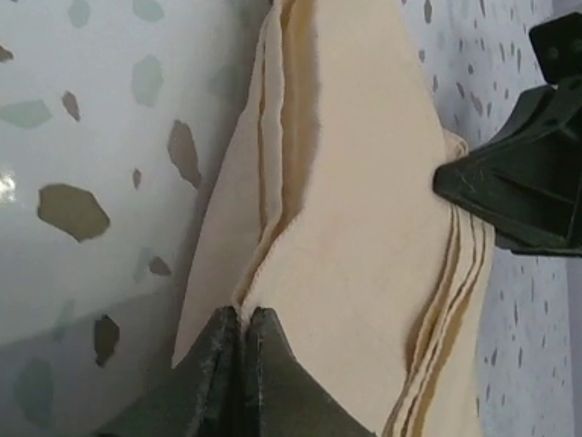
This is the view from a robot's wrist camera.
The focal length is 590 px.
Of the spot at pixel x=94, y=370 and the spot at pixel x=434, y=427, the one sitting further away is the spot at pixel x=434, y=427.
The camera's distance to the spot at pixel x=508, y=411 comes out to 492mm.
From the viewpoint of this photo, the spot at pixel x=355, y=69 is 234mm away.
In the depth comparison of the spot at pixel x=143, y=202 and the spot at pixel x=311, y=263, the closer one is the spot at pixel x=143, y=202.
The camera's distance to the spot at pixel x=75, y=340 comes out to 139mm.
